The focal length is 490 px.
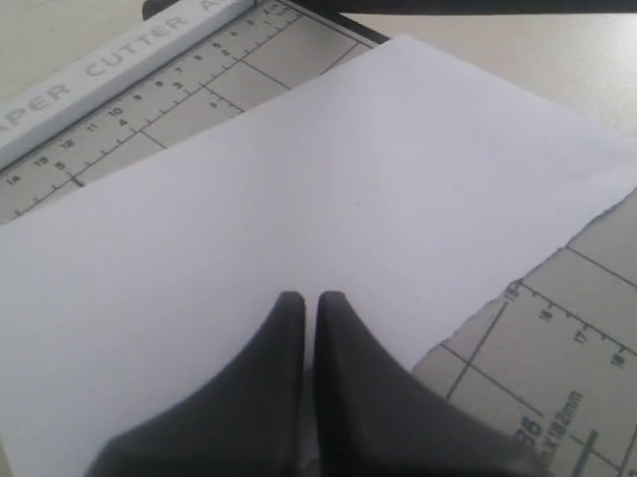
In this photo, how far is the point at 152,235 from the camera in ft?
0.49

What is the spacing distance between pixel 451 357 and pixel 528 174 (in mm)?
72

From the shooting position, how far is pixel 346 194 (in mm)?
160

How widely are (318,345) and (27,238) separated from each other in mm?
99

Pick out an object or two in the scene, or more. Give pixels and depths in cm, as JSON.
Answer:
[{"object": "paper", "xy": [328, 188], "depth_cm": 16.1}]

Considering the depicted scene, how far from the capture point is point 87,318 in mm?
134

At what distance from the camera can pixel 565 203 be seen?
158 millimetres

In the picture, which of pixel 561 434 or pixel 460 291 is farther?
pixel 460 291

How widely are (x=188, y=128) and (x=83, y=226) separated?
0.163 ft

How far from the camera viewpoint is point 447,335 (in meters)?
0.13

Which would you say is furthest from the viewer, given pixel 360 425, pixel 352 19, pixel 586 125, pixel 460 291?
pixel 352 19

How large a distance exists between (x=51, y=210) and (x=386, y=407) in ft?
0.43

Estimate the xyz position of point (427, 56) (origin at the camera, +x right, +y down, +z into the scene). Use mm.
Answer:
(46, -66, 203)

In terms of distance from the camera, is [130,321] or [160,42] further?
[160,42]

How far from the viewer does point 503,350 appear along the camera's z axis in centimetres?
13.1

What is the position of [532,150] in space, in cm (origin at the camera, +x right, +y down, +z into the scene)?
(7.5, -2.3, 17.2)

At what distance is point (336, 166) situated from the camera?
16.7cm

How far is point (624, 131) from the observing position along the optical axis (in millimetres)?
178
